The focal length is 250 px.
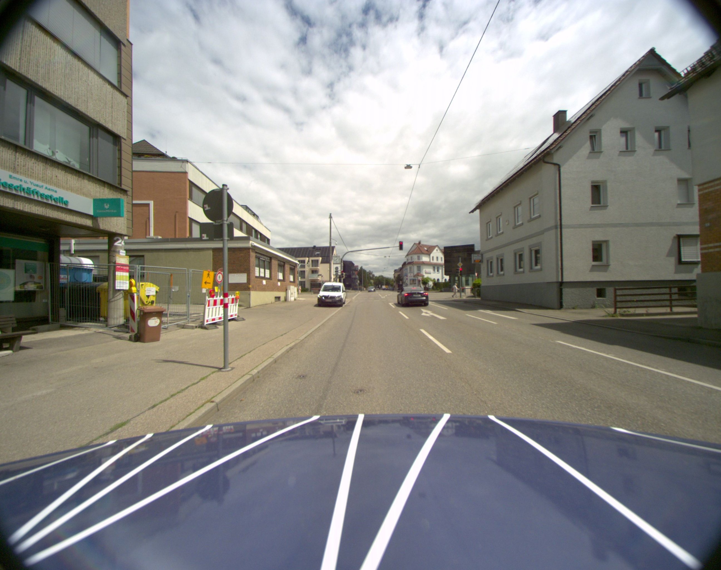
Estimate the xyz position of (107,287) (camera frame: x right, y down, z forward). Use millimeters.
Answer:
(-8632, -28, 8588)

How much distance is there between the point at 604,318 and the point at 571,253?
4186mm

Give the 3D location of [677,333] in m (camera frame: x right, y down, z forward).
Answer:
(9.29, 1.35, 7.44)

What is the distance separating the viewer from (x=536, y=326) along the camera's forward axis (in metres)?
9.42

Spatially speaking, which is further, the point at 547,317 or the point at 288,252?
the point at 288,252

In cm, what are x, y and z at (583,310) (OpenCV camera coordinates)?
(1135, 118, 1299)

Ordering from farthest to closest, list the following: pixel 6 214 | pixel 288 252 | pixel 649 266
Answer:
pixel 288 252 → pixel 649 266 → pixel 6 214

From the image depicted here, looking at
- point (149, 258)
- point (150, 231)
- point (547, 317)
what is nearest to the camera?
point (547, 317)

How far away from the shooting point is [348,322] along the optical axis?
11.7 meters

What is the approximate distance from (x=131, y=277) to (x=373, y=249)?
22.5 meters

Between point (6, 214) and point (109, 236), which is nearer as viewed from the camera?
point (6, 214)

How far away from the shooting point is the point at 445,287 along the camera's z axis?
197 feet

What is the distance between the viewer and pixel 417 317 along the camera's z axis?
12.4 meters

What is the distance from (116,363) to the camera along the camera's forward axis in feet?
17.3

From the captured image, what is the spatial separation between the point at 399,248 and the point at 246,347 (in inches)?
884

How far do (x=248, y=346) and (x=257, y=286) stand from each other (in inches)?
446

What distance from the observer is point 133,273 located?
6551 mm

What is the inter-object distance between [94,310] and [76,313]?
1350mm

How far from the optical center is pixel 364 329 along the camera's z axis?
31.0ft

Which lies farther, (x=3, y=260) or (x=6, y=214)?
(x=3, y=260)

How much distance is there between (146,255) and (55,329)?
10735mm

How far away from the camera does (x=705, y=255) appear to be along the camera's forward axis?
7.49m

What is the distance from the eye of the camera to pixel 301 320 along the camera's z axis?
1202 cm
